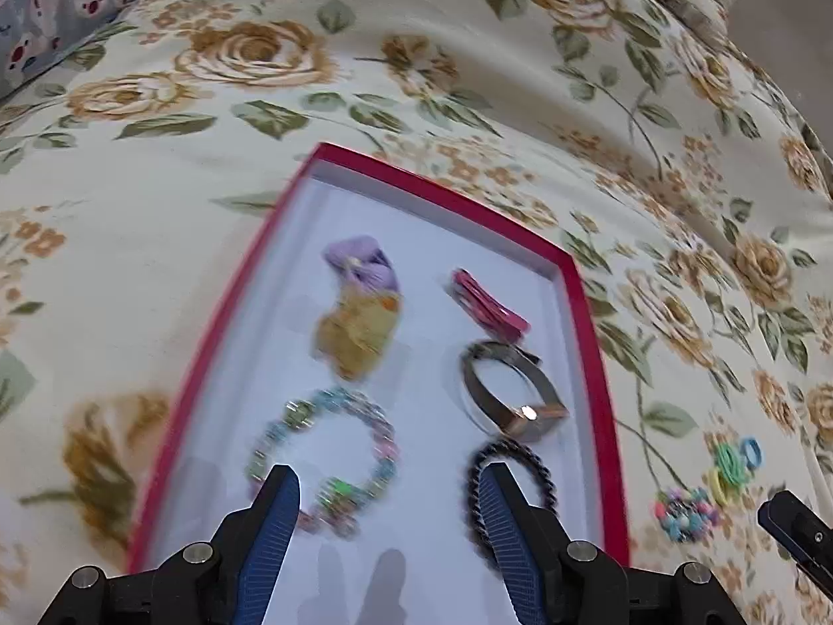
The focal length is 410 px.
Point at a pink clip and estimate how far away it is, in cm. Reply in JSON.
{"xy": [502, 323], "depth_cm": 24.3}
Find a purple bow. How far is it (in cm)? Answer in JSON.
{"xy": [358, 259], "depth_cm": 22.2}
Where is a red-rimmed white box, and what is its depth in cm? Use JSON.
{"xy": [395, 608], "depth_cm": 14.8}
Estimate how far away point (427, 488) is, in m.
0.182
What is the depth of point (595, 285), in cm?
34.0
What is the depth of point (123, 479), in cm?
13.5
